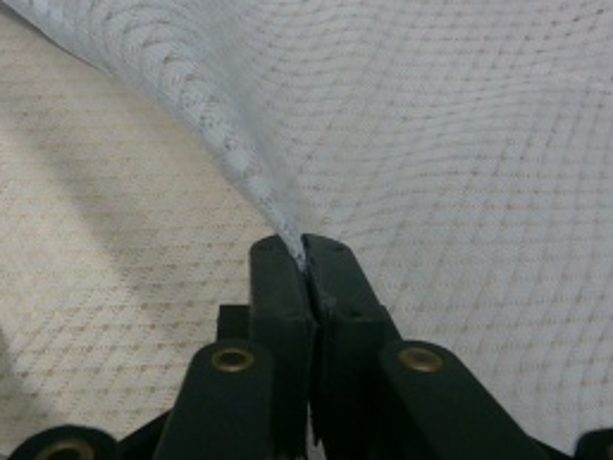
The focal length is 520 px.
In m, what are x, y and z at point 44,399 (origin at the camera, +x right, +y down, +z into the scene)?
(-0.076, 0.049, 0.141)

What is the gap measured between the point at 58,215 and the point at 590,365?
175 mm

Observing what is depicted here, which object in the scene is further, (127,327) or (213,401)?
(127,327)

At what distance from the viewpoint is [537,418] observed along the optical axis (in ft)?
0.53

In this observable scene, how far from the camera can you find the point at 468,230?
0.588 feet

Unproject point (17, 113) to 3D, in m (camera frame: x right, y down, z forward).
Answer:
(-0.098, -0.040, 0.167)

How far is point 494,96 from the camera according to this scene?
196mm

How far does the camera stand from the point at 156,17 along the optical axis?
0.443 ft

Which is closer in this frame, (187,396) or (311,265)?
(187,396)

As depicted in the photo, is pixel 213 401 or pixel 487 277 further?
pixel 487 277

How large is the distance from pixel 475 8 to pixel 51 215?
171mm

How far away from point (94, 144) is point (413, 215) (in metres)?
0.11

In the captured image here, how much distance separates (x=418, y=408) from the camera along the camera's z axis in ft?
0.20

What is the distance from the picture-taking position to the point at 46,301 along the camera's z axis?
0.15m

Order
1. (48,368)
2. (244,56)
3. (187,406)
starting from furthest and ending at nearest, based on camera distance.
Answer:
(244,56)
(48,368)
(187,406)

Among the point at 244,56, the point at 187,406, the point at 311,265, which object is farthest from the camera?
the point at 244,56

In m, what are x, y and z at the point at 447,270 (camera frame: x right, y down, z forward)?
(0.045, 0.013, 0.174)

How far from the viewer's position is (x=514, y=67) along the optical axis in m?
0.20

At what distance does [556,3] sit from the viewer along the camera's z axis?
0.21 metres

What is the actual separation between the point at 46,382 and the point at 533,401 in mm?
146

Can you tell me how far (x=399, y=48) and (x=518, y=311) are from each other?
101 mm

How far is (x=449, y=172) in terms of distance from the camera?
18.5 centimetres
